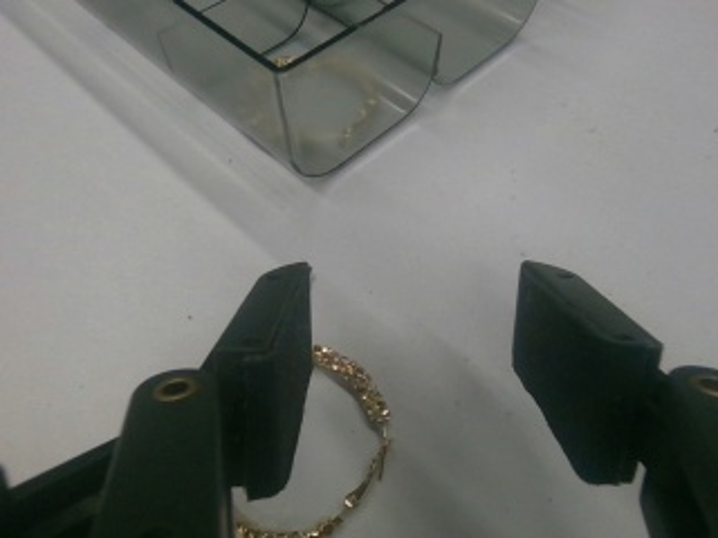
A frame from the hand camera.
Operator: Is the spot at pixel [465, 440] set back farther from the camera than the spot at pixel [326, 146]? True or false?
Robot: False
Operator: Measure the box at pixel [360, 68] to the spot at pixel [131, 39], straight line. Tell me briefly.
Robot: Straight line: 103mm.
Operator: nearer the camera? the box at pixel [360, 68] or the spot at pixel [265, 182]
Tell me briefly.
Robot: That would be the box at pixel [360, 68].
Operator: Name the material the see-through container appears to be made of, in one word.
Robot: Plastic
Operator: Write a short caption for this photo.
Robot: Open gripper near a sparkly gold hoop
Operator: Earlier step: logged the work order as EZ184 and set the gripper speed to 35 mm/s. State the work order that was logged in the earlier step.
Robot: The work order was logged as EZ184.
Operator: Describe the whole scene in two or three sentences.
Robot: A dark two-fingered gripper is open above a white surface, with a sparkly gold hoop partly hidden behind its left finger. At the top of the view is a clear container with divided sections, and another gold hoop can be seen inside it.
